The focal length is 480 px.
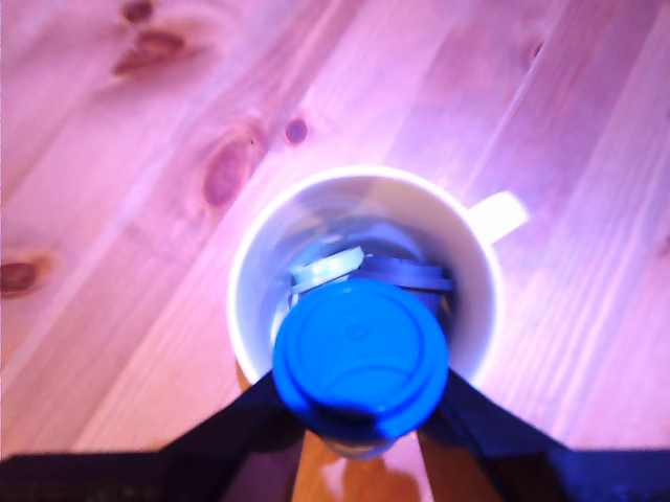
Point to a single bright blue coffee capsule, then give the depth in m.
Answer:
[360, 361], 0.081 m

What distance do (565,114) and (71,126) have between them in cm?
24.5

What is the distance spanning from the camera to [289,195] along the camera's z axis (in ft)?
0.491

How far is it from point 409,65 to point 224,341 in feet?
0.541

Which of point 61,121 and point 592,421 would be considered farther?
point 61,121

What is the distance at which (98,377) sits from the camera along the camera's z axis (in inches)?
8.30

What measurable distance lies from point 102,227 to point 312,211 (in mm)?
118

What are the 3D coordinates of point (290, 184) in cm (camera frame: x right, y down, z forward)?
(-2.1, -3.2, 23.1)

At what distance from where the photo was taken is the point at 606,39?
24.7cm

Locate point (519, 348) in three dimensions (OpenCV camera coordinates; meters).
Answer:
(0.083, 0.044, 0.213)

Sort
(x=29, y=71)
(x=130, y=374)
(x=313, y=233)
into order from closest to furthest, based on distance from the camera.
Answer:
(x=313, y=233), (x=130, y=374), (x=29, y=71)

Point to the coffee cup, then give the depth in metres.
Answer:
(360, 209), 0.177 metres

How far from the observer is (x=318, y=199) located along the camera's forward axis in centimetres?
16.1

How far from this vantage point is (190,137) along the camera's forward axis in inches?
9.30

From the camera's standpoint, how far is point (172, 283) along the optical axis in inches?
8.66

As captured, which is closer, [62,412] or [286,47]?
[62,412]

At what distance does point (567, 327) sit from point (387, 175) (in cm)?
12.3

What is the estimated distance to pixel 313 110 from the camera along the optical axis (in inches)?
9.41

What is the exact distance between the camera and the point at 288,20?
0.251 meters
